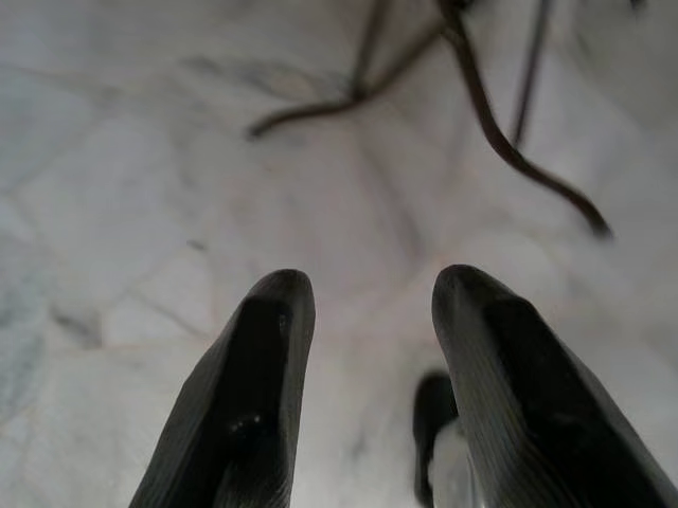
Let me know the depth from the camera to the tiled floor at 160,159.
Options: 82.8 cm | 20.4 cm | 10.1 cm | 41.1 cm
82.8 cm
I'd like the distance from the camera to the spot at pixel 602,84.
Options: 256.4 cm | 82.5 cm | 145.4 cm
82.5 cm
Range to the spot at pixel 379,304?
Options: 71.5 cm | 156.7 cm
71.5 cm
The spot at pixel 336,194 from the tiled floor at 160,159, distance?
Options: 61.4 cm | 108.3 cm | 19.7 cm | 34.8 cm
34.8 cm
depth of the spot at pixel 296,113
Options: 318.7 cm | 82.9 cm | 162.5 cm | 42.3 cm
82.9 cm
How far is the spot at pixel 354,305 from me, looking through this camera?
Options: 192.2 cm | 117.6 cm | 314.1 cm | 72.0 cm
72.0 cm
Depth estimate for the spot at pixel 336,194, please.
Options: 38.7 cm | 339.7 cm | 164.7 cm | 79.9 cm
79.9 cm
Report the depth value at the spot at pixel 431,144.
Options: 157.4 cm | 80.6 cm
80.6 cm
